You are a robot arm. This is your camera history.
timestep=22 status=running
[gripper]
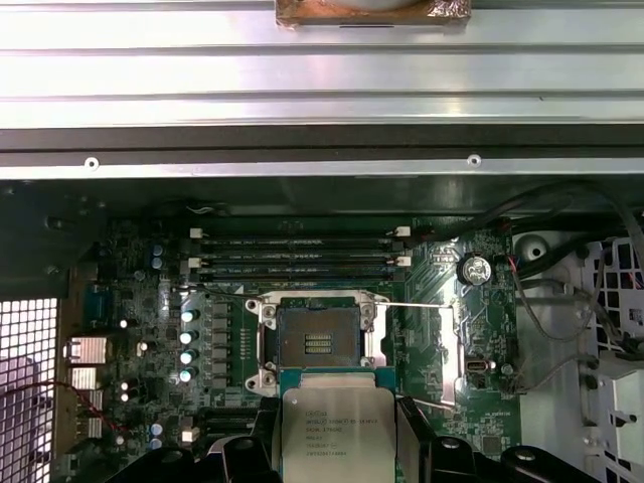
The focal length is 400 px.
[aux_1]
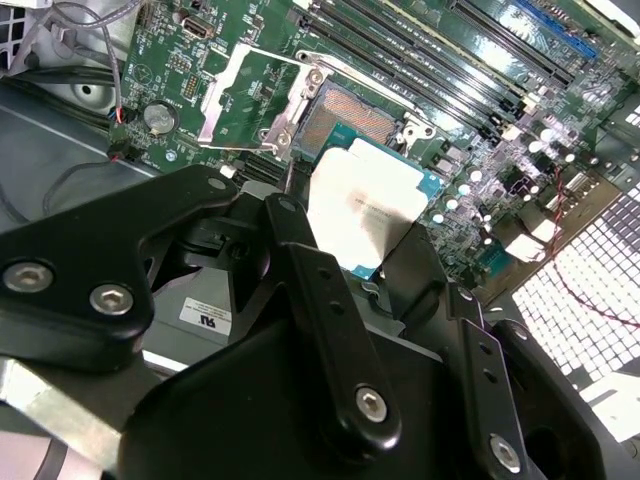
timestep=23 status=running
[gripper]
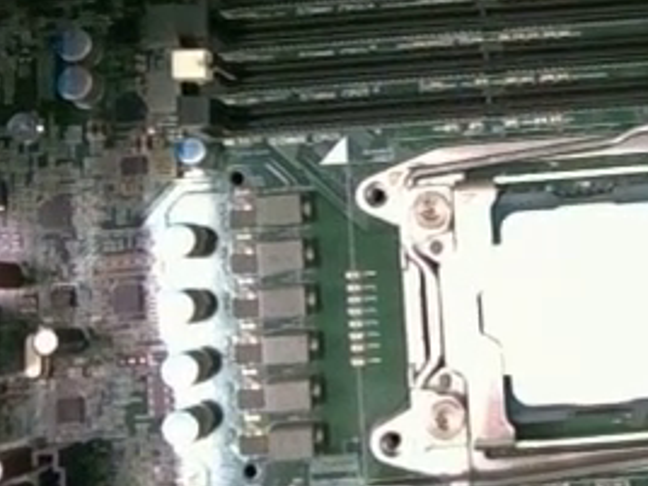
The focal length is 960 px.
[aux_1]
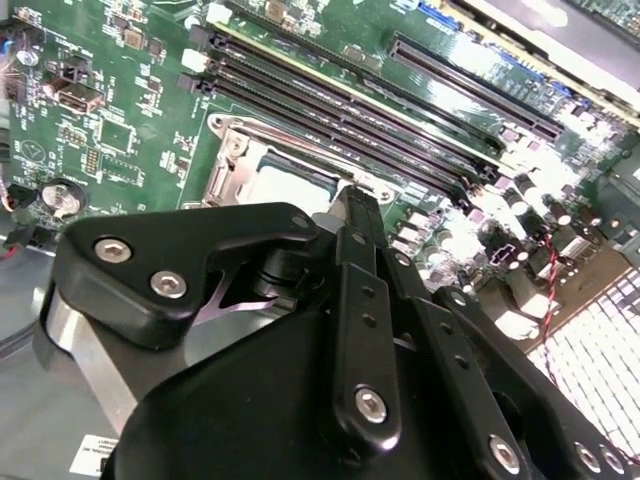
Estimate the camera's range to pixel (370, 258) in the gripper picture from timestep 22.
about 286 millimetres
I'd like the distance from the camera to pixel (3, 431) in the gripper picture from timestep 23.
about 239 millimetres
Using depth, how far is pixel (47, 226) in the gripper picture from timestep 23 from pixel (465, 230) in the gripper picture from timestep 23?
about 98 millimetres
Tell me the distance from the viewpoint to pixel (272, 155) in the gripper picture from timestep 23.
about 228 millimetres
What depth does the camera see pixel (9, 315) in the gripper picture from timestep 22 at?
about 211 millimetres
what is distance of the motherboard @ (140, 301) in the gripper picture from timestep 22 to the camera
about 286 millimetres
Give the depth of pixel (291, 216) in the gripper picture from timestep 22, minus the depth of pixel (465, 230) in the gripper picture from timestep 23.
78 millimetres
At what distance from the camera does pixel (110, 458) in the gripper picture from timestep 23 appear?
about 234 millimetres
